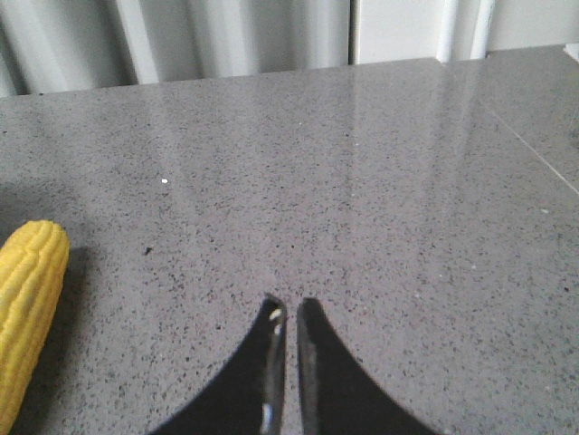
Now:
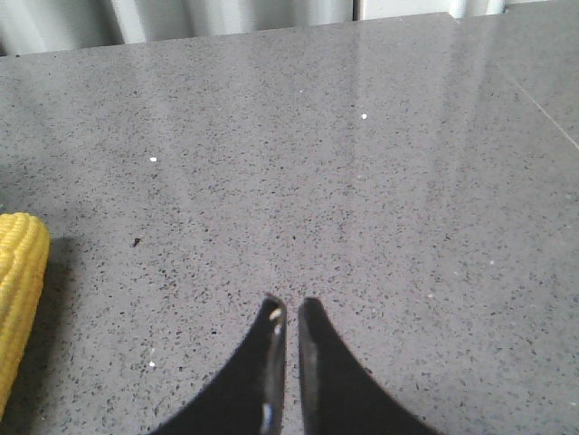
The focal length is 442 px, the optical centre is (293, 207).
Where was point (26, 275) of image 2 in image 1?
[49, 274]
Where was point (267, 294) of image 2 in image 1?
[267, 295]
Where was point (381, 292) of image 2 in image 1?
[372, 292]
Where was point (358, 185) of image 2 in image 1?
[352, 202]
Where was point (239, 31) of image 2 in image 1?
[244, 73]
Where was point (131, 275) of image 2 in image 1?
[143, 279]
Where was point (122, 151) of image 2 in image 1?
[136, 174]
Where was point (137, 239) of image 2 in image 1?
[148, 248]
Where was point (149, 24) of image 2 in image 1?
[162, 66]
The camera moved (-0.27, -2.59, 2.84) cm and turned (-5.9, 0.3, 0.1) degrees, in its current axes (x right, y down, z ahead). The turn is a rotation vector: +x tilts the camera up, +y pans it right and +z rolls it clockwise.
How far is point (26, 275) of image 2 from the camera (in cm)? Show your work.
Same point in image 1: (49, 274)
Lens distortion: small
Without the rotation = (49, 274) rotated by (5.9, -0.3, -0.1) degrees = (49, 229)
Shift in y = 229 - 275 = -46 px
Pixels from centre = 229 - 207 = 22 px
Depth = (focal length * move down - pixels from centre * move ahead) / shift = (442 * (-2.59) - 22 * 2.84) / (-46) = (-1144.78 - 62.48) / (-46) = -1207.26 / (-46) = 26.2 cm
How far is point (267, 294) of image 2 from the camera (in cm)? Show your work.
Same point in image 1: (267, 295)
Lens distortion: small
Without the rotation = (267, 295) rotated by (5.9, -0.3, -0.1) degrees = (265, 249)
Shift in y = 249 - 294 = -45 px
Pixels from centre = 249 - 207 = 42 px
Depth = (focal length * move down - pixels from centre * move ahead) / shift = (442 * (-2.59) - 42 * 2.84) / (-45) = (-1144.78 - 119.28) / (-45) = -1264.06 / (-45) = 28.1 cm
